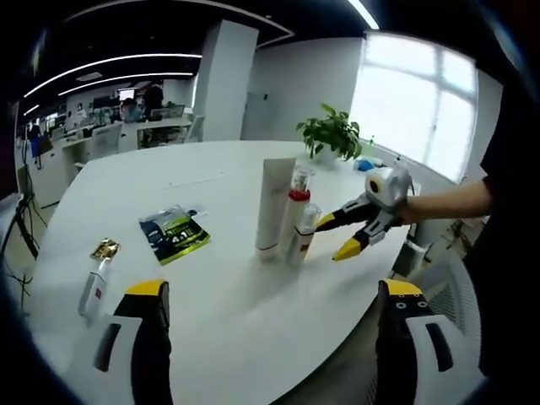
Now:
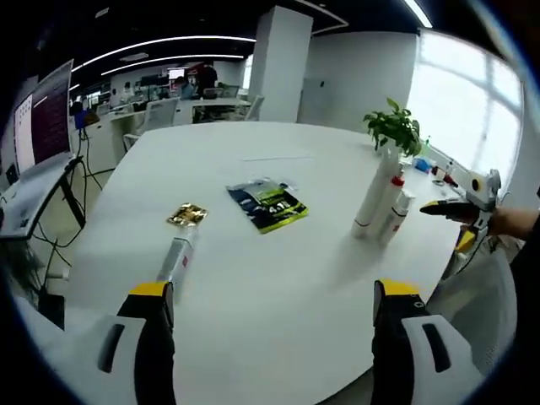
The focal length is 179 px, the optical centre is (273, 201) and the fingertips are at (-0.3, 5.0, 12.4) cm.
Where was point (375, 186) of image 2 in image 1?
[268, 205]
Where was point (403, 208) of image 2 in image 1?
[307, 226]
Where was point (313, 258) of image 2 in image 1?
[208, 287]
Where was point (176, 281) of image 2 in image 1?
[90, 312]
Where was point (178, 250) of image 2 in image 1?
[91, 283]
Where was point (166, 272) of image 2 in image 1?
[83, 304]
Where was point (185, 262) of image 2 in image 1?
[98, 294]
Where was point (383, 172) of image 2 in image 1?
[270, 190]
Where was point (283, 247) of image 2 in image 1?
[179, 277]
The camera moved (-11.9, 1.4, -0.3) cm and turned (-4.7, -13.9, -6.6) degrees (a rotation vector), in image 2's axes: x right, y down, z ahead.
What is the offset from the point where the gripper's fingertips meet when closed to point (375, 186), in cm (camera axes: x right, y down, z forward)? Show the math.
Match in image 1: (268, 205)
Lens distortion: too large to triangulate
Depth ≈ 26.1 cm
Right of the camera ≈ 16.7 cm
Down from the camera ≈ -2.6 cm
From the fingertips = (right, down, depth) − fingertips = (16.7, -2.6, 26.1) − (-0.3, 5.0, 12.4) = (17.0, -7.6, 13.7) cm
Between the fingers? no
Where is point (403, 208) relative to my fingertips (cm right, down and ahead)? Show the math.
Match in image 1: (307, 226)
Lens distortion: too large to triangulate
Depth ≈ 25.4 cm
Right of the camera ≈ 22.9 cm
Down from the camera ≈ 1.2 cm
From the fingertips = (right, down, depth) − fingertips = (22.9, 1.2, 25.4) − (-0.3, 5.0, 12.4) = (23.2, -3.8, 13.0) cm
Between the fingers? no
